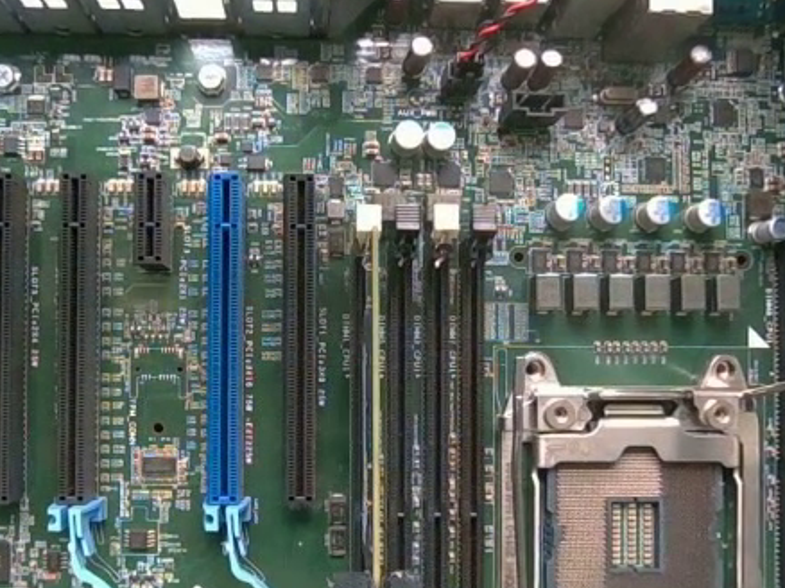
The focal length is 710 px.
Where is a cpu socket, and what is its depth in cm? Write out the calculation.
Position in the image: (635, 563)
Opposite edges: (515, 530), (760, 530)
Size in pixels = 760 - 515 = 245 px
Real size ~ 7.2 cm
Distance = focal length * real size / size in pixels = 710 * 7.2 / 245 = 20.9 cm
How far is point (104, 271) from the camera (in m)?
0.200
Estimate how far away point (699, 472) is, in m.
0.201
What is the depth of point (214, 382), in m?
0.192
